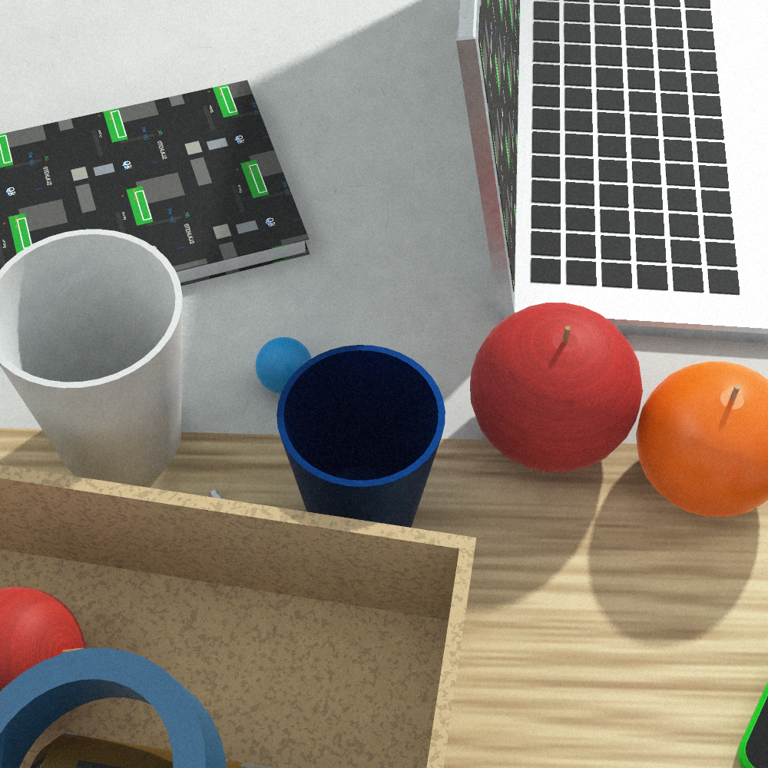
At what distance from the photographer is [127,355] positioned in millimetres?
654

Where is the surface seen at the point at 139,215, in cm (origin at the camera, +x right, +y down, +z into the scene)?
(-13.5, -9.3, 72.7)

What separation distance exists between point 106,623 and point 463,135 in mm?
359

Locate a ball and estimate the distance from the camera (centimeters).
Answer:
(279,362), 65.6 centimeters

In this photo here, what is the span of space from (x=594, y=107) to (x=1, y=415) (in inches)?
15.03

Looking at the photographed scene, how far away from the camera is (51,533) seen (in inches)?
23.54

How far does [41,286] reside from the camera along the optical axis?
23.79 inches

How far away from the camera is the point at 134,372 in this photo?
0.554 meters

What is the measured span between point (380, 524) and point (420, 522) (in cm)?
8.8

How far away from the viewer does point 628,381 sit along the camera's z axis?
0.607 m

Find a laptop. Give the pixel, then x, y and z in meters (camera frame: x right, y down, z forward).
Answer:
(624, 158), at (0.138, -0.129, 0.757)

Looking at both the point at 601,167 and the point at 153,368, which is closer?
the point at 153,368

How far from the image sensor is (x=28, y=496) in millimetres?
571

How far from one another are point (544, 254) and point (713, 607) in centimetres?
21.3

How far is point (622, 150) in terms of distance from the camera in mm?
759

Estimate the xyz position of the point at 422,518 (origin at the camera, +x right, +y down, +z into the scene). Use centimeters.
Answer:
(1.8, 6.5, 63.7)

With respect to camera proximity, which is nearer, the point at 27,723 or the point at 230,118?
the point at 27,723

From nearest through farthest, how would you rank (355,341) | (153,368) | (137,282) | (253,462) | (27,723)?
(27,723) → (153,368) → (137,282) → (253,462) → (355,341)

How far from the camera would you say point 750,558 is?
627mm
